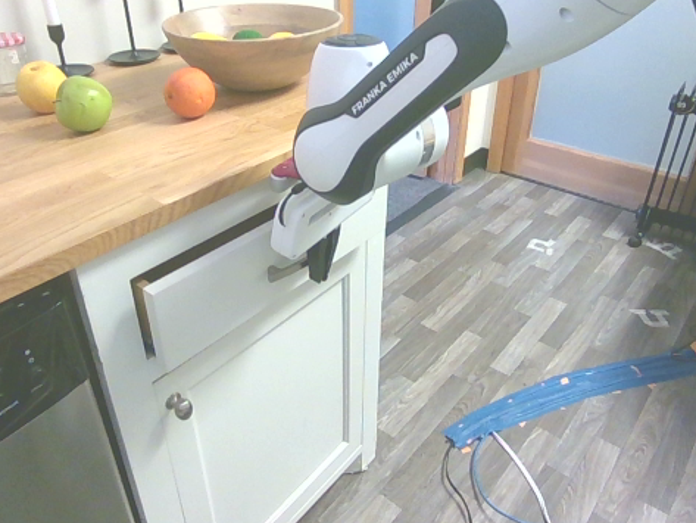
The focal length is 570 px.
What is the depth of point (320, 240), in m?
0.760
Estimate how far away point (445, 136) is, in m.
0.611
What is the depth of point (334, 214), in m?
0.746
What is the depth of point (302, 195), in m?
0.685
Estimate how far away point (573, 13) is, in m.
0.417
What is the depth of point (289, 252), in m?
0.691
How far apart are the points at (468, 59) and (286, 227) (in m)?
0.316
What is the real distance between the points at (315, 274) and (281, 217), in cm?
17.4
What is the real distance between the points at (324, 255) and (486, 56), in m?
0.416
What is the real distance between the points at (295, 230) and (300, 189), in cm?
4.9
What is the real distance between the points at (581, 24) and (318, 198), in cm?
35.5
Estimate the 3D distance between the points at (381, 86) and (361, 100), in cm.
2.5
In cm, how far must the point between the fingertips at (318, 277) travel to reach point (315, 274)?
1.5
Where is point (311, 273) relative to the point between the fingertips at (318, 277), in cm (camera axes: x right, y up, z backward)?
-1.0, 0.7, 0.8
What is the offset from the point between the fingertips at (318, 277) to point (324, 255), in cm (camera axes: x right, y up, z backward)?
0.8, 3.5, 4.1
